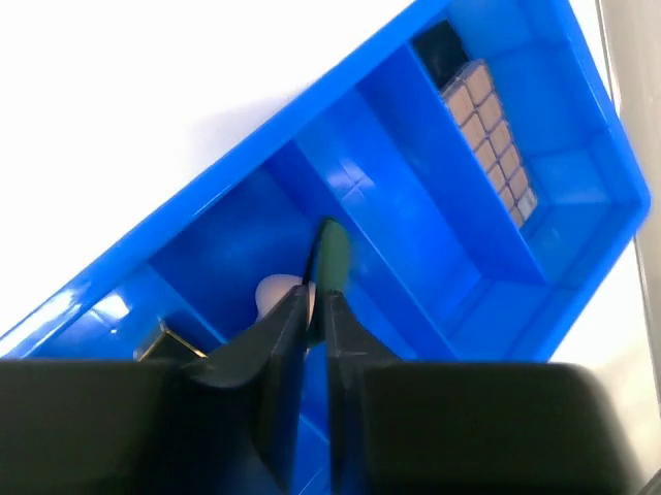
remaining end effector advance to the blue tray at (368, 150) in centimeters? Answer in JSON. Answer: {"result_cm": 13.6}
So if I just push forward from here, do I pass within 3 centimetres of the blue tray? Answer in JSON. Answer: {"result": false}
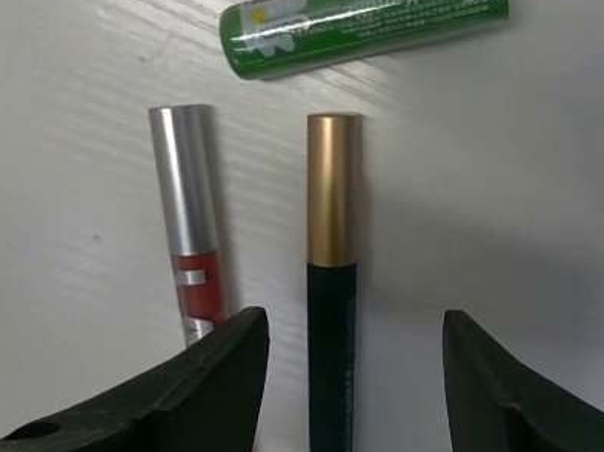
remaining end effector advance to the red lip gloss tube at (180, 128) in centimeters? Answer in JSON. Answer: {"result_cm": 4.2}
